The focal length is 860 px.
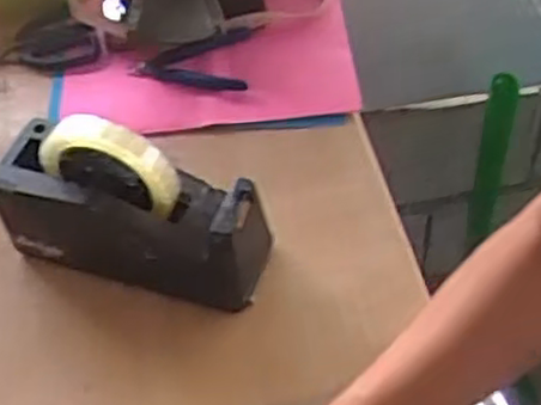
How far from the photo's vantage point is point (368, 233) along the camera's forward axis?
71.9 cm

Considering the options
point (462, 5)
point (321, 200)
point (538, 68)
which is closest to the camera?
point (321, 200)

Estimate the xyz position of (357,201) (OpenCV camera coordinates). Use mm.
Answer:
(75, -1, 738)

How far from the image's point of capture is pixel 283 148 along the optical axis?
0.80m

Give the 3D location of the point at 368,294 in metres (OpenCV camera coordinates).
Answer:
(0.078, 0.074, 0.687)

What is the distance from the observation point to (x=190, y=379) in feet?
2.12

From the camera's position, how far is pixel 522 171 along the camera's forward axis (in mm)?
1513

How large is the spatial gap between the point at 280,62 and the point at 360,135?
0.12 m

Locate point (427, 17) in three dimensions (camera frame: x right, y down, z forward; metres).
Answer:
(0.212, -0.250, 1.147)

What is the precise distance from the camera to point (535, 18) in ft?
3.82

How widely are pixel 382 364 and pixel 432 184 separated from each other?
102.7 cm

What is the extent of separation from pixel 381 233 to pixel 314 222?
5.7 centimetres

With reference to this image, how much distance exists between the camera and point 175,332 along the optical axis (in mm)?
672

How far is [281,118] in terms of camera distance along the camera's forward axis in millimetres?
824

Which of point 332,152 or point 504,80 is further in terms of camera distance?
point 504,80

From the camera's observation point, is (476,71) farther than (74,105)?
Yes

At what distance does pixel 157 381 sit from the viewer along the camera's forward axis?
64.7 centimetres

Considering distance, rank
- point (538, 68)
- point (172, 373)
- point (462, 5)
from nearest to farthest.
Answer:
point (172, 373) < point (462, 5) < point (538, 68)

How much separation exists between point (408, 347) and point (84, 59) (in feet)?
1.76

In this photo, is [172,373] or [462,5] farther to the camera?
[462,5]

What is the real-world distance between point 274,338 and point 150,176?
0.521 ft

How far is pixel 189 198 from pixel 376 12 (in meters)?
0.56

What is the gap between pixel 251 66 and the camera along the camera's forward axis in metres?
0.86
